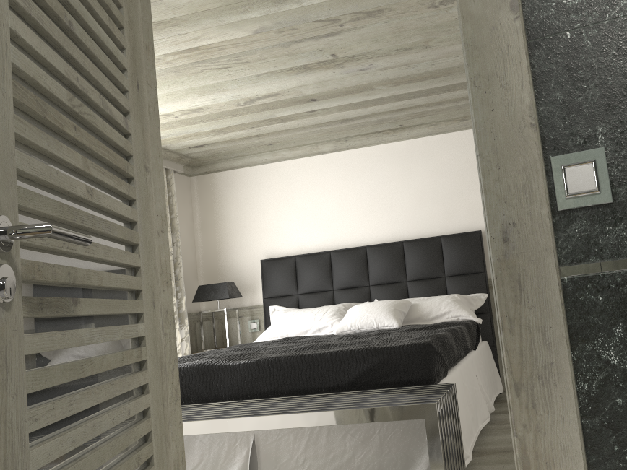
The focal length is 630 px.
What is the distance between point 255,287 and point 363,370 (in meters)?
3.64

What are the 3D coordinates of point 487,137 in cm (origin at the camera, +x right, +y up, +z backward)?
(42, 24, -150)

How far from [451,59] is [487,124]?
3404mm

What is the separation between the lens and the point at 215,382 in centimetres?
395

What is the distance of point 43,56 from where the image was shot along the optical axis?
4.49ft

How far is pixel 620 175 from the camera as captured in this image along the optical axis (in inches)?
53.1

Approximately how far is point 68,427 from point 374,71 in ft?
12.9

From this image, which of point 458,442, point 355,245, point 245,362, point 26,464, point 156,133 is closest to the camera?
point 26,464

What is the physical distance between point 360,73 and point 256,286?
306cm

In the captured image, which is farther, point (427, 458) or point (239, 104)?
point (239, 104)

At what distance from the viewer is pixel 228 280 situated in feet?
23.7

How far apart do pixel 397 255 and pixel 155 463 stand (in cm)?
477

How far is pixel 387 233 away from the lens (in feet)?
21.7

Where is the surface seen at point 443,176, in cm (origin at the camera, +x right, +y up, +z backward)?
(135, 61, -643)

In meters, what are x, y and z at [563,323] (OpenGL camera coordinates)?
(0.57, -0.20, -1.38)

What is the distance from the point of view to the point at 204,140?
638 cm

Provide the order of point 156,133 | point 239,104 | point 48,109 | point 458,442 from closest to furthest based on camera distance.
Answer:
point 48,109 → point 156,133 → point 458,442 → point 239,104

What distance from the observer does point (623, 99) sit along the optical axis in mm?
1352

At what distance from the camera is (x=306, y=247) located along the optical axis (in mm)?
6924

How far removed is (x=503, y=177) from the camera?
1471 millimetres

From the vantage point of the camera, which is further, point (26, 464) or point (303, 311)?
point (303, 311)

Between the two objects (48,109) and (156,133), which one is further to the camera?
(156,133)

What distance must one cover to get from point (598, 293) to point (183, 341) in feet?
18.9
